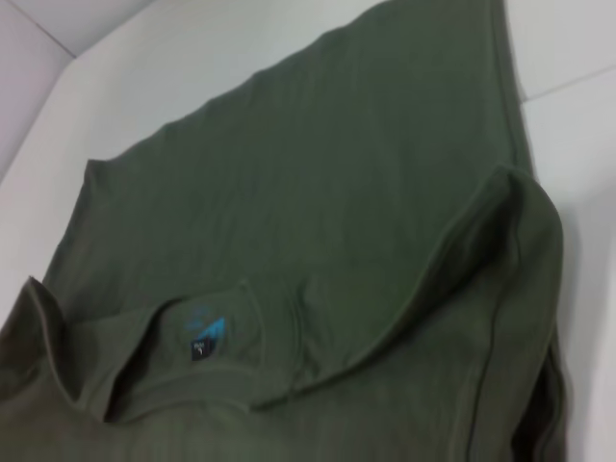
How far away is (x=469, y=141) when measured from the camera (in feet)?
1.165

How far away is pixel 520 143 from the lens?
330mm

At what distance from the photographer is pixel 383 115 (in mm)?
426

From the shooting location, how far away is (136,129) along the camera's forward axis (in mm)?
725

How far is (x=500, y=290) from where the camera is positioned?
0.278 metres

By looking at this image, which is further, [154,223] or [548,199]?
[154,223]

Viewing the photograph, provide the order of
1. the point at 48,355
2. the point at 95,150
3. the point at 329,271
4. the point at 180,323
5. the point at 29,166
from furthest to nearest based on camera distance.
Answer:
the point at 29,166 → the point at 95,150 → the point at 48,355 → the point at 180,323 → the point at 329,271

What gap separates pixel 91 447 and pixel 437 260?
0.971 ft

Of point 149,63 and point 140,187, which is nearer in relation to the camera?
point 140,187

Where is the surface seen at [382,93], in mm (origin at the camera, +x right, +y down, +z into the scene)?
(52, -106, 443)

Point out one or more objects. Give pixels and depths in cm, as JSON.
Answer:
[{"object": "collar", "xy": [184, 356], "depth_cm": 41.2}]

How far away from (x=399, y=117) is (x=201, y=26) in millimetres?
469

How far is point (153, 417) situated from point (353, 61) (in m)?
0.320

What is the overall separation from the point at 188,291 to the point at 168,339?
4.1 centimetres

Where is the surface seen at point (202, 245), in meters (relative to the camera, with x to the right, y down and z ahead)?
(-0.091, 0.011, 0.480)

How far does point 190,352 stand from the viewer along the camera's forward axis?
0.410 m

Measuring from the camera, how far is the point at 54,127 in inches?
37.86

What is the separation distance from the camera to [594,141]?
30.4cm
